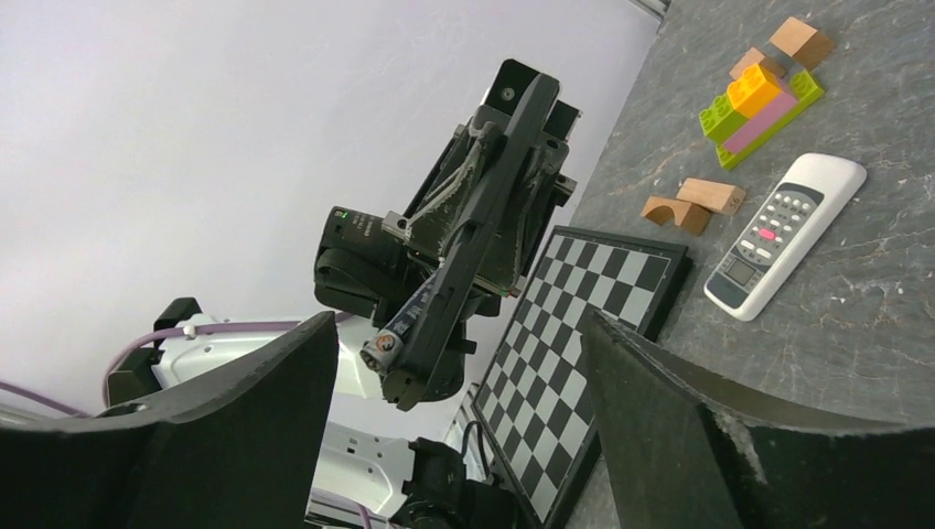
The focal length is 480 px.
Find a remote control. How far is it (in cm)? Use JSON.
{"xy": [823, 181], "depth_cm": 33.6}
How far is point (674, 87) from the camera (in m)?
0.62
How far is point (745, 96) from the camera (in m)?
0.40
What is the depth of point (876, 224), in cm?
30.7
